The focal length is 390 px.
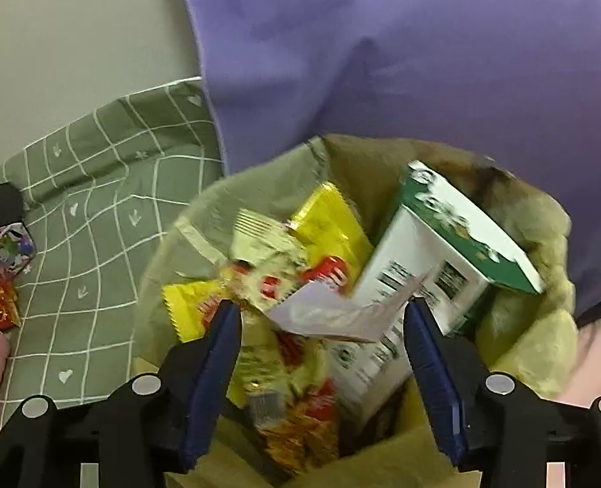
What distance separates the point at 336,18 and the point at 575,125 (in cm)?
26.1

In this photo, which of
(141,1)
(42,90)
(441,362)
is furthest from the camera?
(42,90)

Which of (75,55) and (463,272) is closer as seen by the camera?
(463,272)

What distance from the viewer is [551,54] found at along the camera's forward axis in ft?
0.899

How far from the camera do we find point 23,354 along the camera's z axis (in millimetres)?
307

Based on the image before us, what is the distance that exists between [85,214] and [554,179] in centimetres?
49.8

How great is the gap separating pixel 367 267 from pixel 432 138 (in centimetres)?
16.7

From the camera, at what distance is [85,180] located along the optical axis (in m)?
0.401

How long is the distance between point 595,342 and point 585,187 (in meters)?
0.209

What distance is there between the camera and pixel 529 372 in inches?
4.60

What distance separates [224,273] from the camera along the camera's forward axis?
21.5 centimetres

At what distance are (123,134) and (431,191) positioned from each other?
33.2 centimetres

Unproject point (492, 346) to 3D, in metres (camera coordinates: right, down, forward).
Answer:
(0.085, 0.047, 0.158)

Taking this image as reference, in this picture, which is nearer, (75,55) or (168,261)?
(168,261)

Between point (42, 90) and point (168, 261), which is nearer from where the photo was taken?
point (168, 261)

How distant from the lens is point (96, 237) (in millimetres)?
375

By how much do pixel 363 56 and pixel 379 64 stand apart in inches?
0.55

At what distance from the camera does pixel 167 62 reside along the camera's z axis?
0.383 meters

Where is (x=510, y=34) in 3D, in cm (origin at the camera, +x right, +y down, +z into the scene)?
(17.7, -17.5, 26.5)

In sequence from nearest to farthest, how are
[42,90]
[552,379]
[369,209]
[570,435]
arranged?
[570,435] < [552,379] < [369,209] < [42,90]

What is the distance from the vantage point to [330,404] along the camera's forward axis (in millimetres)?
201

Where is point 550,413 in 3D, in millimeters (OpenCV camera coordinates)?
(53, 38, 67)

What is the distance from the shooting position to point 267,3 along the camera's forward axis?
28.7 cm
